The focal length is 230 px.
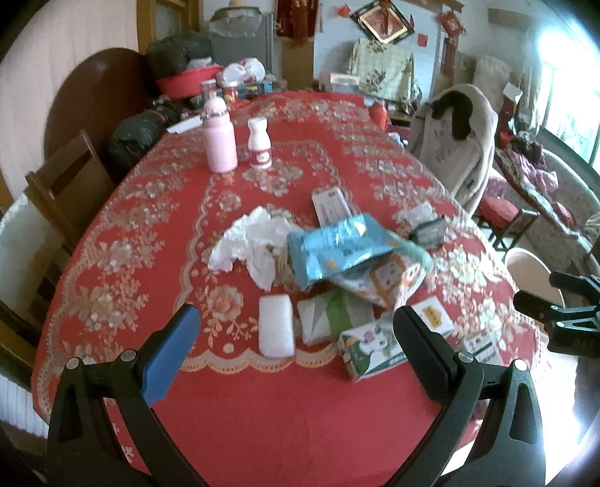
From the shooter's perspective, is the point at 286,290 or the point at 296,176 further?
the point at 296,176

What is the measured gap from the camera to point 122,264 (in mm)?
298

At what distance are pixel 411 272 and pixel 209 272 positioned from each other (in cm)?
24.9

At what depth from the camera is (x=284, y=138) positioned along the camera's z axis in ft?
2.05

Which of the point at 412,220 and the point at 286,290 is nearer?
the point at 286,290

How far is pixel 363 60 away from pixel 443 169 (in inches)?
85.75

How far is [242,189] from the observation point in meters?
0.43

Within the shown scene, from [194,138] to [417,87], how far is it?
120.65 inches

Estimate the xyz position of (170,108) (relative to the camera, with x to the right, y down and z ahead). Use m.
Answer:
(-0.706, -0.762, 0.982)

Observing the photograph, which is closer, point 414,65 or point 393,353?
point 393,353

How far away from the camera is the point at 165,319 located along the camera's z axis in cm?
24.1

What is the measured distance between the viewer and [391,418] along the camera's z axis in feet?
0.55

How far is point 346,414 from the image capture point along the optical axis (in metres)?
0.17

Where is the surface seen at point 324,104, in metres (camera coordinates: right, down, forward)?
(0.113, -0.570, 0.812)

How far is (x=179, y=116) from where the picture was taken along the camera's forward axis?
1.01 m

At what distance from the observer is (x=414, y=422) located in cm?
15.9

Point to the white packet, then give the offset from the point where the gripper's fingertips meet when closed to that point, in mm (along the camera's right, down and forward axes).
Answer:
(276, 325), offset (-19, 40, 74)

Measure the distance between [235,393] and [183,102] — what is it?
1509mm
